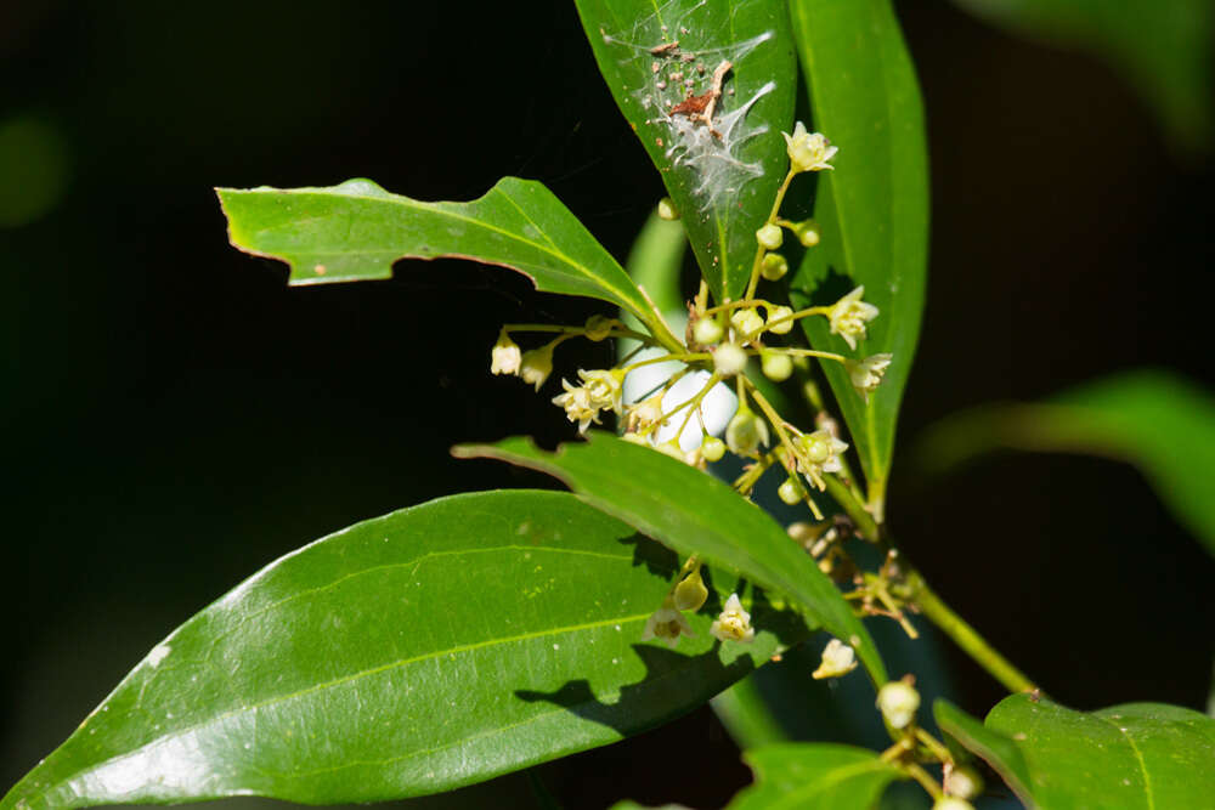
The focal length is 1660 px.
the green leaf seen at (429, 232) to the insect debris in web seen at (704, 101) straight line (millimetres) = 37
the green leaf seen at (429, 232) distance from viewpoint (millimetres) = 178
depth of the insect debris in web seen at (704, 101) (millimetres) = 191
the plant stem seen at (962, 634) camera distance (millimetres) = 213
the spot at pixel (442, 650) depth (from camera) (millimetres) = 189
